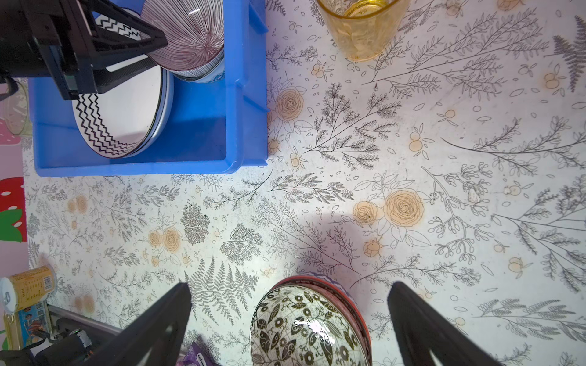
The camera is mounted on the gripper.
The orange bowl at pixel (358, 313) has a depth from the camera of nineteen centimetres.
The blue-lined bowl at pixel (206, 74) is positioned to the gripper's left.
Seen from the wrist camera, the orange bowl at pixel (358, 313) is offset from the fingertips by seven centimetres to the right.
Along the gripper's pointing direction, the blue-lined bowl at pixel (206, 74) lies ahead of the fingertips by twenty-one centimetres.
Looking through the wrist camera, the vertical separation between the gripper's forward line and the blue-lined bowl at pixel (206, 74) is eight centimetres up.
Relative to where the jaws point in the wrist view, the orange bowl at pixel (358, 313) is ten centimetres down.
